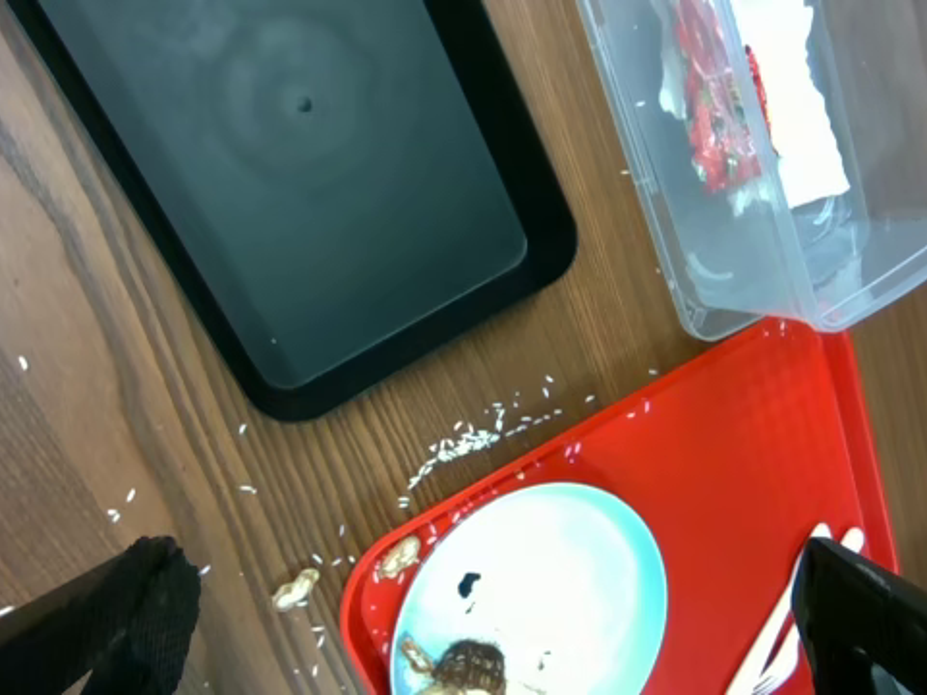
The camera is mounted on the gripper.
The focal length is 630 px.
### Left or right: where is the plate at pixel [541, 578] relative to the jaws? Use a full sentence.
To line up with the plate at pixel [541, 578], the gripper must shift right.

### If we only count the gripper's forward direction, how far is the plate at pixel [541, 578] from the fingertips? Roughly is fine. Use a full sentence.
Depth-wise, along the approach, the plate at pixel [541, 578] lies in front of the fingers by 0.21 metres.

